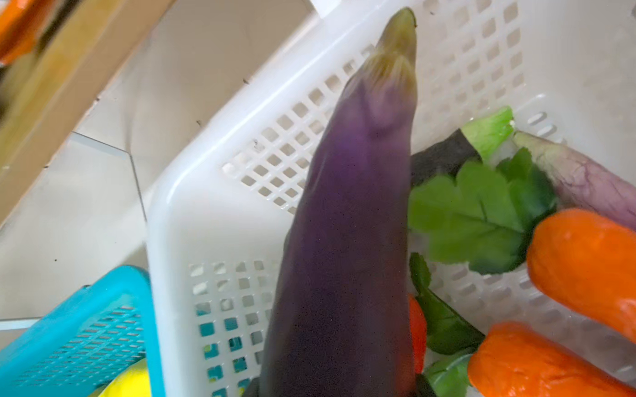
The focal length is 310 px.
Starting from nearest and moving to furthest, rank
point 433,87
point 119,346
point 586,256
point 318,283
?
point 318,283 < point 586,256 < point 433,87 < point 119,346

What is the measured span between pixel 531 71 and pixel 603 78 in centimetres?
3.2

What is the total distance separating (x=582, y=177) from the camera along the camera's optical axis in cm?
13.6

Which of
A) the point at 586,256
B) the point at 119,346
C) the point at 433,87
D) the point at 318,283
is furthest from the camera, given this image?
the point at 119,346

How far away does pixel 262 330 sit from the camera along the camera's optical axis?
181 mm

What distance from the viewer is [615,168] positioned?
0.487 ft

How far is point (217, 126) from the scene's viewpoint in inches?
6.48

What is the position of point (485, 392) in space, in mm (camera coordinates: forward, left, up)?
(129, -75, -82)

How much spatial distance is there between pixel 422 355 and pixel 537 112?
0.15 meters

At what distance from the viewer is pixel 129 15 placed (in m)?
0.12

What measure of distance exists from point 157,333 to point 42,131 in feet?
0.32

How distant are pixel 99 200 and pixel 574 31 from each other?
50.4 centimetres

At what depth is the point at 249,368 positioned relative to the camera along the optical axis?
0.537 ft

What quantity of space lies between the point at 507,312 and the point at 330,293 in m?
0.14

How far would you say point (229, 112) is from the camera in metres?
0.16

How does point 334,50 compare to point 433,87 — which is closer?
point 334,50

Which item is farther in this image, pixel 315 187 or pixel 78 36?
pixel 78 36

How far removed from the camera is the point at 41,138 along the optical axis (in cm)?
13.7

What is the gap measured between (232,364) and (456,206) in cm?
13.7

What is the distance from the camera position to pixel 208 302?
0.554 feet

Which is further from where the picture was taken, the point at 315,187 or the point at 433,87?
the point at 433,87

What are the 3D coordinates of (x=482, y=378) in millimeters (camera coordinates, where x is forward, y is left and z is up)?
(129, -74, -76)

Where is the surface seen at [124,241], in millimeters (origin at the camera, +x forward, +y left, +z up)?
(380, 229, -49)
